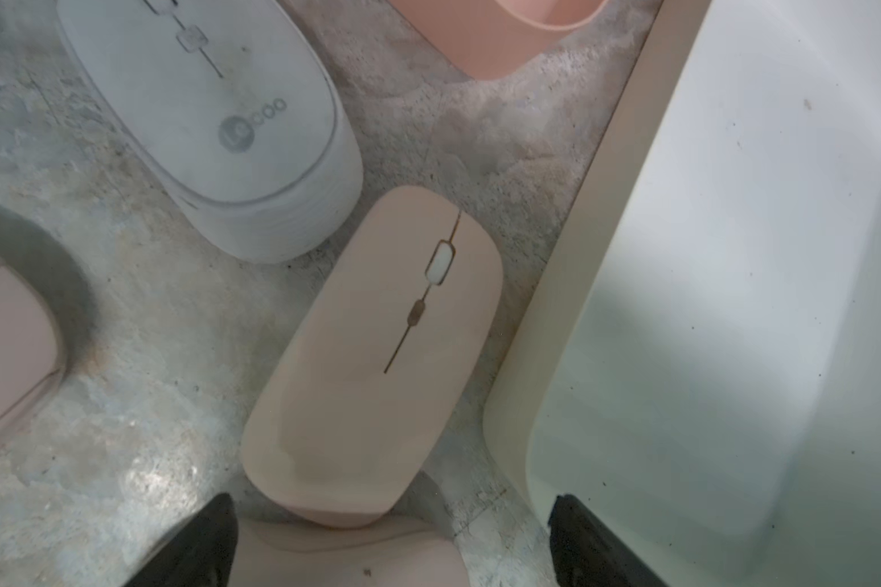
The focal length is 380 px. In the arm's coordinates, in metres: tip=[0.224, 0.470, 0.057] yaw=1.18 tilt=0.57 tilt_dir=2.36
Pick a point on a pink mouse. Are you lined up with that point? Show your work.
Pink mouse: at (347, 583)
Going straight down, the gripper lands at: (367, 476)
Gap right in the image ~ -0.007 m
Gap up in the image ~ -0.026 m
Image right, in the arm's axes = (cos(yaw), sin(yaw)) = (cos(1.18), sin(1.18)) = (0.381, 0.925)
Image up, in the arm's axes = (-sin(yaw), cos(yaw)) = (-0.925, 0.381)
Move = gap right * image right + gap up * image up = -0.007 * (0.381, 0.925) + (-0.026) * (-0.925, 0.381) = (0.021, -0.016) m
New position = tip + move = (0.224, 0.470) + (0.021, -0.016) = (0.245, 0.454) m
Length of the move = sqrt(0.021**2 + (-0.016)**2) = 0.026 m
Lined up (within 0.02 m)? 0.026 >= 0.02, so no
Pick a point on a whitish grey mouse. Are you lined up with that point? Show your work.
Whitish grey mouse: at (217, 111)
Going straight down, the gripper lands at: (367, 476)
Gap right in the image ~ -0.044 m
Gap up in the image ~ 0.096 m
Image right, in the arm's axes = (cos(yaw), sin(yaw)) = (cos(1.18), sin(1.18)) = (0.381, 0.925)
Image up, in the arm's axes = (-sin(yaw), cos(yaw)) = (-0.925, 0.381)
Move = gap right * image right + gap up * image up = -0.044 * (0.381, 0.925) + 0.096 * (-0.925, 0.381) = (-0.106, -0.004) m
New position = tip + move = (0.224, 0.470) + (-0.106, -0.004) = (0.118, 0.466) m
Length of the move = sqrt((-0.106)**2 + (-0.004)**2) = 0.106 m
Lined up (within 0.02 m)? 0.106 >= 0.02, so no
